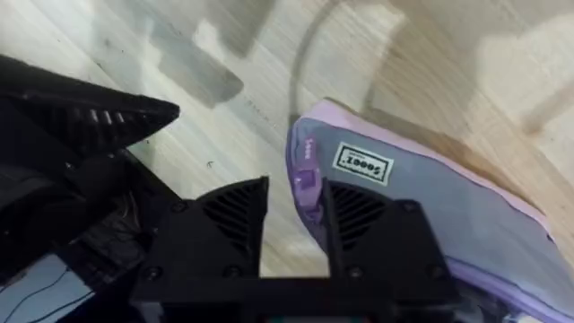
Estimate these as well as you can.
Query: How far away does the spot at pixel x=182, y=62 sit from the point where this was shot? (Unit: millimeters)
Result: About 302 millimeters
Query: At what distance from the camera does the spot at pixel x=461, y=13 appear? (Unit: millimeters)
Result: About 221 millimeters
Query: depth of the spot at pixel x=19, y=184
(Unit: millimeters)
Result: About 256 millimeters
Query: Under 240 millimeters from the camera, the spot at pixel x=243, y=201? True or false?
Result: True
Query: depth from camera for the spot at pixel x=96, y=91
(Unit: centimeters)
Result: About 17.8 centimeters
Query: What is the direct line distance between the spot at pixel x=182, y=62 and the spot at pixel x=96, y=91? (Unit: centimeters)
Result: About 13.5 centimeters
